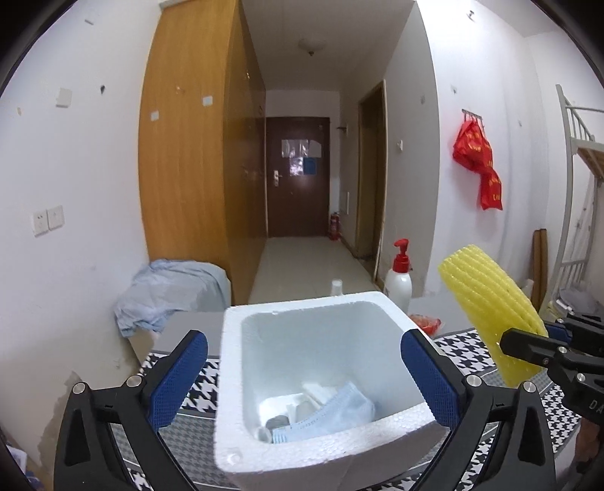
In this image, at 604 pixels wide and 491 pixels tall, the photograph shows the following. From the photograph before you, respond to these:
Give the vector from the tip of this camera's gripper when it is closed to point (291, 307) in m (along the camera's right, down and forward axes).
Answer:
(-0.012, 0.012, 0.109)

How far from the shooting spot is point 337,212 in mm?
3824

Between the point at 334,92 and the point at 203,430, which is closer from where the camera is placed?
the point at 203,430

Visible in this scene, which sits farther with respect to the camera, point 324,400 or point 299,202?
point 299,202

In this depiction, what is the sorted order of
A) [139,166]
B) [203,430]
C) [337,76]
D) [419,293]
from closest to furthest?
[203,430] → [139,166] → [419,293] → [337,76]

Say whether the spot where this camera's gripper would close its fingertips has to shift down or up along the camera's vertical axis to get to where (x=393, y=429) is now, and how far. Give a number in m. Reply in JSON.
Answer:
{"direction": "down", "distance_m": 0.062}

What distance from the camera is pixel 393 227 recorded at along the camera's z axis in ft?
6.19

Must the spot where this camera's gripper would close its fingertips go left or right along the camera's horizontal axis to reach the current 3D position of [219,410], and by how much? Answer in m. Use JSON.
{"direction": "left", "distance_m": 0.053}

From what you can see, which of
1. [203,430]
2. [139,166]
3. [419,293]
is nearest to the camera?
[203,430]

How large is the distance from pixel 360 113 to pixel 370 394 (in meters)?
2.88

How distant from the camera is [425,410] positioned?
11.1 cm

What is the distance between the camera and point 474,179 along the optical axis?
116.5 cm

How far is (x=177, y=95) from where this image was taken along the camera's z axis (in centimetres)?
96.6

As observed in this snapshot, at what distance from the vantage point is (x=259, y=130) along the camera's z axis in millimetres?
2695

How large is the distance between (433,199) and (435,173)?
6.61 inches

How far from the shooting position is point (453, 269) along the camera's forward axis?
133 mm

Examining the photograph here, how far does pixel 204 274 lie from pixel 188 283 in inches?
4.66

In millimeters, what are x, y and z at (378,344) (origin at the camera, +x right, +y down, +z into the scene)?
(81, 89, 233)

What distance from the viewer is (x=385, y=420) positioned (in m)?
0.11

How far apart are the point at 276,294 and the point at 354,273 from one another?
0.95 m

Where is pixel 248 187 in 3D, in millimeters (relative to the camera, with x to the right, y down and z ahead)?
(-522, -699, 2052)

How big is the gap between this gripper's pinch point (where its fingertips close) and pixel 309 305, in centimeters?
11.3

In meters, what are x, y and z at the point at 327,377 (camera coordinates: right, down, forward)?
(0.031, 0.152, 0.281)

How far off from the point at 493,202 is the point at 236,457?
175.9 centimetres

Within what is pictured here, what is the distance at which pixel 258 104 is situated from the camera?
2.36m

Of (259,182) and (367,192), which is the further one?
(259,182)

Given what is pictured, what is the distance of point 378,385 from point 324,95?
4.10 meters
